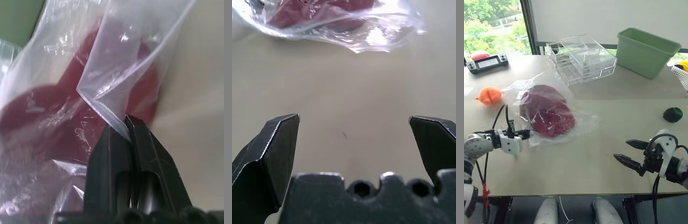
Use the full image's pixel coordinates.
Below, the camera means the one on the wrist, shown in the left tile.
**Where along the depth axis is pixel (118, 146), counting from the camera?**
6.9 centimetres

**distance pixel (144, 183) and pixel (162, 155)**
1.2 centimetres

**So how far away from us is pixel (193, 29) in this picture?**
13.0 centimetres

**Has pixel (105, 130) got more than 3.3 centimetres of space between it and the camera?**
yes

**dist pixel (145, 154) to pixel (143, 133)?**
1.1 centimetres

